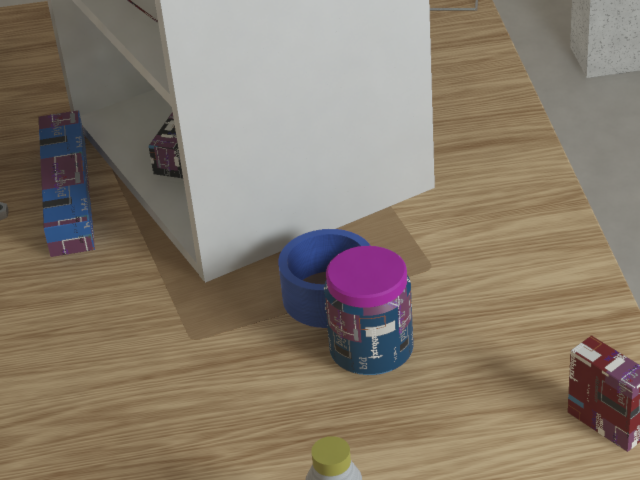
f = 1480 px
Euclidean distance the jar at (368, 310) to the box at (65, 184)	0.42 metres
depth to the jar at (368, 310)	1.32 metres
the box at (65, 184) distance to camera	1.57 metres
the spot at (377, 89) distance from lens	1.47 metres
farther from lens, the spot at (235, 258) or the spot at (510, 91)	the spot at (510, 91)
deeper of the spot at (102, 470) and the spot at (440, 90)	the spot at (440, 90)
